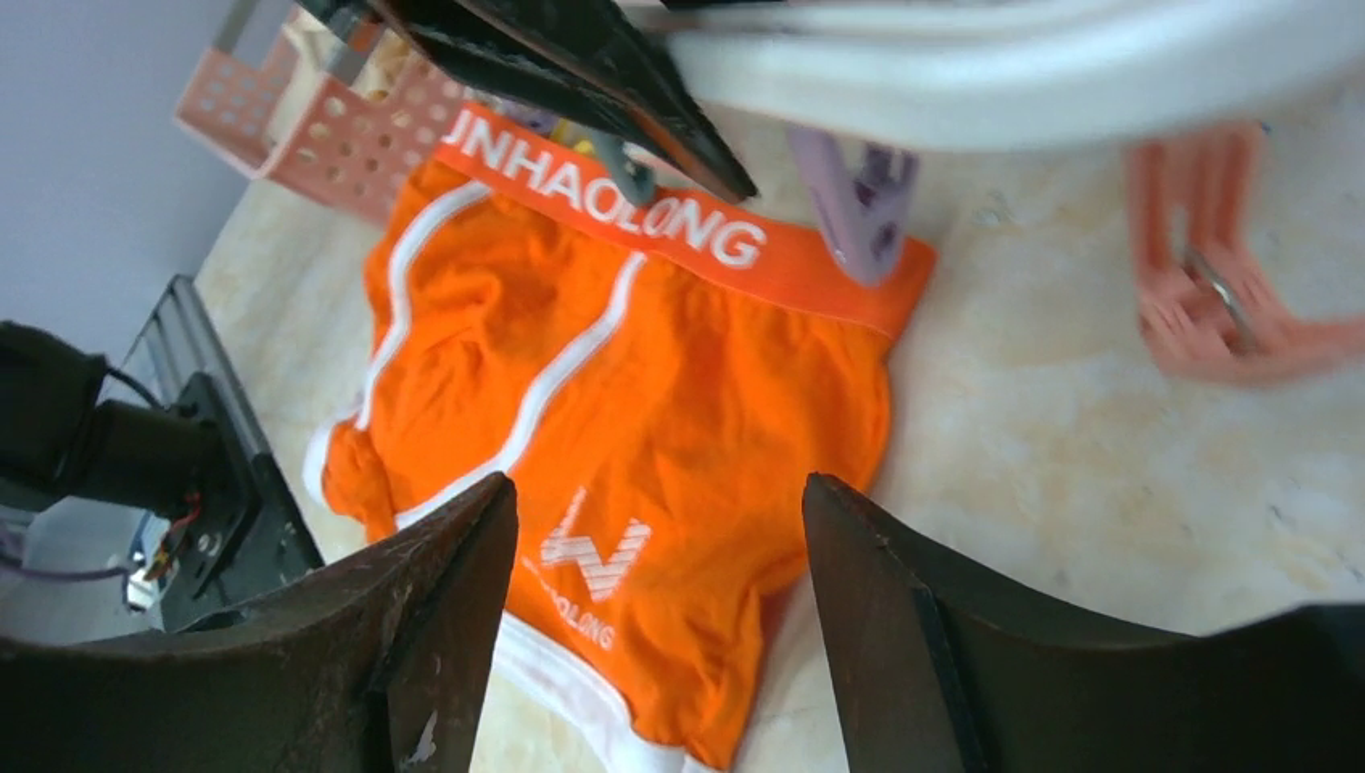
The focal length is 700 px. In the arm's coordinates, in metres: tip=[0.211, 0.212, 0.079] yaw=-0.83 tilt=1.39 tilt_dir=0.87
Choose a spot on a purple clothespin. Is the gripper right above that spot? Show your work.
Purple clothespin: pixel (860, 202)
Spot straight below the gripper: (781, 542)
Gap right in the picture ~ 0.051 m
Gap up in the picture ~ 0.052 m
Picture right, in the arm's axes = (cos(yaw), sin(yaw)) = (cos(-0.83), sin(-0.83)) = (0.675, -0.738)
Picture up, in the arm's axes = (-sin(yaw), cos(yaw)) = (0.738, 0.675)
Move = gap right * picture right + gap up * picture up = 0.051 * (0.675, -0.738) + 0.052 * (0.738, 0.675) = (0.073, -0.003) m
New position = tip + move = (0.211, 0.212) + (0.073, -0.003) = (0.284, 0.209) m
Distance to move = sqrt(0.073**2 + (-0.003)**2) = 0.073 m
Lined up (within 0.02 m)? 0.073 >= 0.02, so no
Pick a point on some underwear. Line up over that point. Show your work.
Underwear: pixel (633, 353)
Spot straight below the gripper: (781, 542)
Gap right in the picture ~ -0.054 m
Gap up in the picture ~ 0.078 m
Picture right, in the arm's axes = (cos(yaw), sin(yaw)) = (cos(-0.83), sin(-0.83)) = (0.675, -0.738)
Picture up, in the arm's axes = (-sin(yaw), cos(yaw)) = (0.738, 0.675)
Move = gap right * picture right + gap up * picture up = -0.054 * (0.675, -0.738) + 0.078 * (0.738, 0.675) = (0.021, 0.093) m
New position = tip + move = (0.211, 0.212) + (0.021, 0.093) = (0.232, 0.305) m
Distance to move = sqrt(0.021**2 + 0.093**2) = 0.095 m
Lined up already (within 0.02 m)? 0.095 >= 0.02, so no
